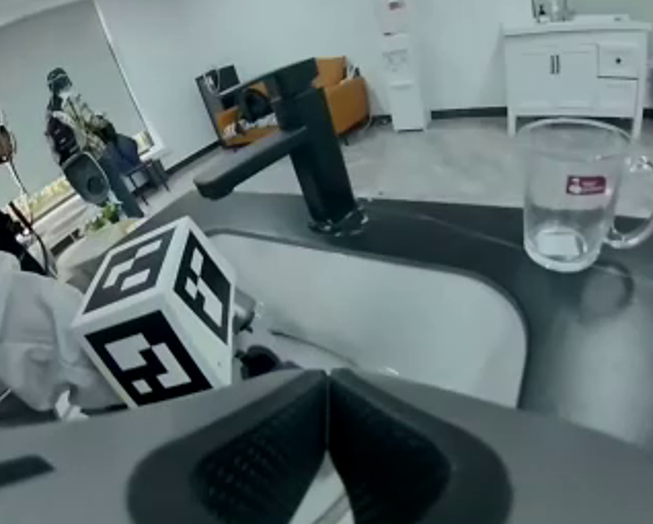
Query: Say whether the spot at pixel (448, 208) sits closer to the lens than the spot at pixel (524, 13) does.
Result: Yep
Query: The spot at pixel (64, 222) and the spot at pixel (514, 313): which one is nearer to the camera? Reply in plain English.
Result: The spot at pixel (514, 313), by the look of it.
Query: What's the depth to the spot at pixel (539, 50)? In meters, please. Reply in plain English.
Result: It's about 1.50 m away.
Query: I want to know how far the spot at pixel (64, 222) is from the spot at pixel (524, 13). In meters, please. Reply in plain English.
Result: I get 4.86 m.
